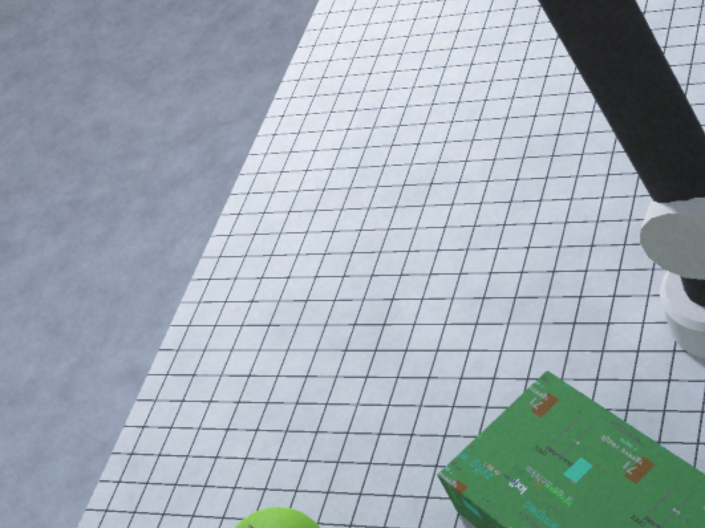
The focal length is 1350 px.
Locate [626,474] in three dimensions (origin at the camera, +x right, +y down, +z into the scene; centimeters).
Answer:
(15.0, 11.5, 73.4)

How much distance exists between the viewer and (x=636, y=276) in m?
0.883

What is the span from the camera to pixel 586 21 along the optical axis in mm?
668

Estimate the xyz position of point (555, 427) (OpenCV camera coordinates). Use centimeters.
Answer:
(11.7, 9.4, 77.2)

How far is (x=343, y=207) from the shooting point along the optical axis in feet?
3.394

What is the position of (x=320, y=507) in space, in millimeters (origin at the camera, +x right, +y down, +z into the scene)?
(-20, 153, 847)

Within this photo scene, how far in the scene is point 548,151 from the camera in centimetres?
99.5

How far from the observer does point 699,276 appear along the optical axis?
2.517ft

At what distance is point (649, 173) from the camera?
2.402 ft

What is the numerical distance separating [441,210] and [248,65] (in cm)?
172.3

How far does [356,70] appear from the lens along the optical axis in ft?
3.770

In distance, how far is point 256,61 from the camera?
104.70 inches

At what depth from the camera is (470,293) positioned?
0.926m
